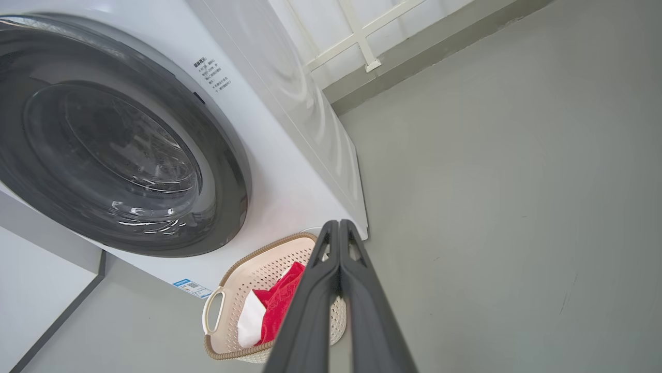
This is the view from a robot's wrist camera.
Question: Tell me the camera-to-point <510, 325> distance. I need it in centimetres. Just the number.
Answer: 35.9

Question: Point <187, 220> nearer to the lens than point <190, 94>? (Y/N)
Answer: N

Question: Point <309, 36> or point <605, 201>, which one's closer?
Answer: point <605, 201>

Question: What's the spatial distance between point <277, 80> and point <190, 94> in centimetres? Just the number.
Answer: 17.2

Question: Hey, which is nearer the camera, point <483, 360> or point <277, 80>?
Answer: point <483, 360>

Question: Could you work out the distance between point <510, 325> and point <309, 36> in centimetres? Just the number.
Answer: 118.2

